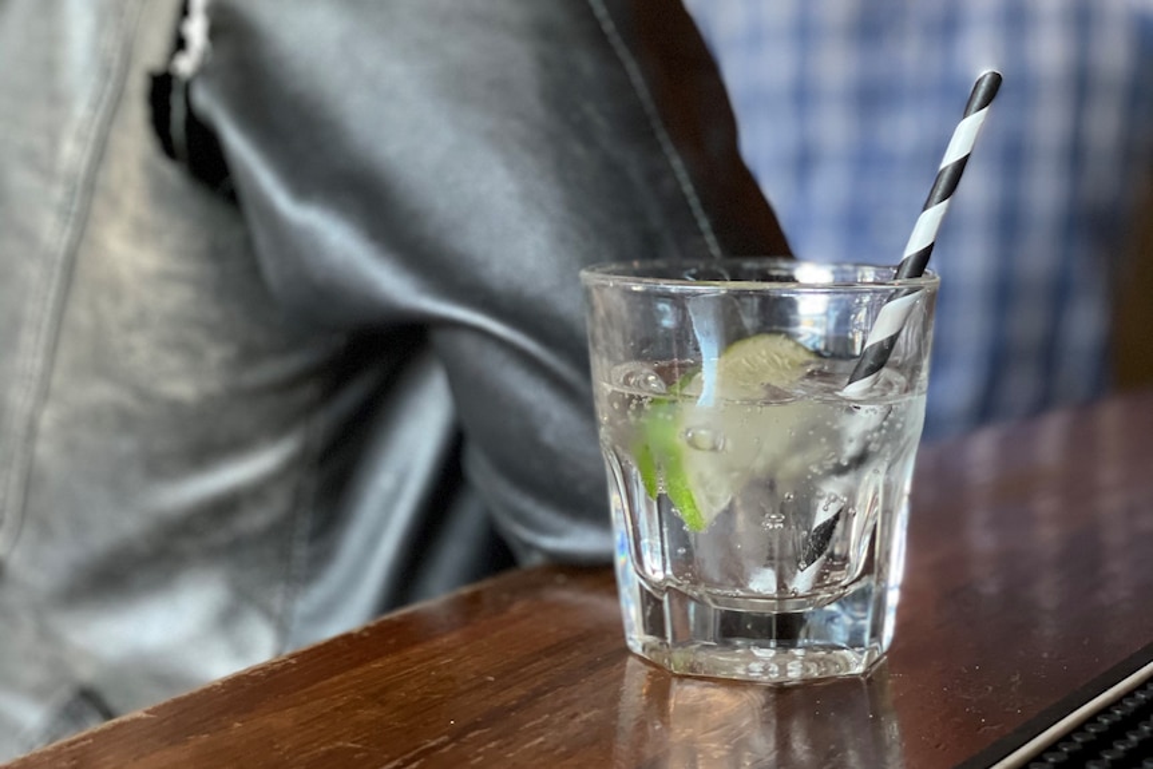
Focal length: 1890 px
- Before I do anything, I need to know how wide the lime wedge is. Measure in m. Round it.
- approximately 0.03 meters
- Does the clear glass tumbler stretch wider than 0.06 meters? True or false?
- true
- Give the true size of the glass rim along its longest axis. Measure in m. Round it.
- approximately 0.09 meters
